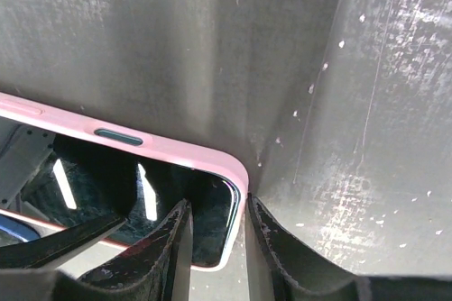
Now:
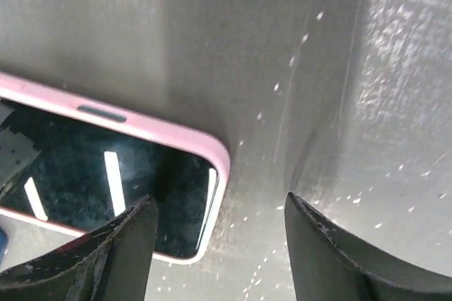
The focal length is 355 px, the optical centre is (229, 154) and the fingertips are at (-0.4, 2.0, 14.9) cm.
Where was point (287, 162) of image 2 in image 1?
[307, 183]
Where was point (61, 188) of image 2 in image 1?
[85, 203]
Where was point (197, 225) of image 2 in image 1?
[218, 238]
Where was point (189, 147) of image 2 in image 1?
[205, 167]
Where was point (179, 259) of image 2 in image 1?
[202, 267]
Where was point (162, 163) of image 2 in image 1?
[181, 182]
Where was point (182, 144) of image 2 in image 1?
[198, 165]
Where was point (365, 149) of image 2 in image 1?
[391, 174]
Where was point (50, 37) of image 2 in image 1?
[65, 62]
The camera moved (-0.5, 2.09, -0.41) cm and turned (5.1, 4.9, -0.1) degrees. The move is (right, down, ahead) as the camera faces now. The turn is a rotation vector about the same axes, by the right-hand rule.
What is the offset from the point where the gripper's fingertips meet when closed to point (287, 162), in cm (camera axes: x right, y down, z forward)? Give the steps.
Same point in image 1: (307, 183)
Lens distortion: small
Without the rotation = (307, 183) rotated by (-5.1, -4.9, 0.1) degrees = (276, 215)
Parallax in y = 215 - 162 = 53 px
Pixels from centre = 215 - 154 = 61 px
Depth = (focal length * move down - pixels from centre * move ahead) / parallax = (355 * 2.09 - 61 * (-0.41)) / 53 = (741.95 - (-25.01)) / 53 = 766.96 / 53 = 14.5 cm
Right of the camera = (x - centre x) * depth / focal length = (287 - 229) * 14.5 / 355 = 2.4 cm
Down from the camera = (y - centre y) * depth / focal length = (162 - 154) * 14.5 / 355 = 0.3 cm
From the fingertips = (right, down, depth) - fingertips = (2.4, 0.3, 14.5) - (-0.4, 2.0, 14.9) = (2.8, -1.7, -0.4) cm
Is that point where the fingertips would close? maybe
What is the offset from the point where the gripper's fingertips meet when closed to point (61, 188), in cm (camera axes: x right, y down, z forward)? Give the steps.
Same point in image 1: (85, 203)
Lens distortion: small
Without the rotation = (85, 203) rotated by (-5.1, -4.9, 0.1) degrees = (45, 238)
Parallax in y = 238 - 188 = 50 px
Pixels from centre = 238 - 154 = 84 px
Depth = (focal length * move down - pixels from centre * move ahead) / parallax = (355 * 2.09 - 84 * (-0.41)) / 50 = (741.95 - (-34.44)) / 50 = 776.39 / 50 = 15.5 cm
Right of the camera = (x - centre x) * depth / focal length = (61 - 229) * 15.5 / 355 = -7.3 cm
Down from the camera = (y - centre y) * depth / focal length = (188 - 154) * 15.5 / 355 = 1.5 cm
From the fingertips = (right, down, depth) - fingertips = (-7.3, 1.5, 15.5) - (-0.4, 2.0, 14.9) = (-6.9, -0.5, 0.6) cm
Is that point where the fingertips would close? no
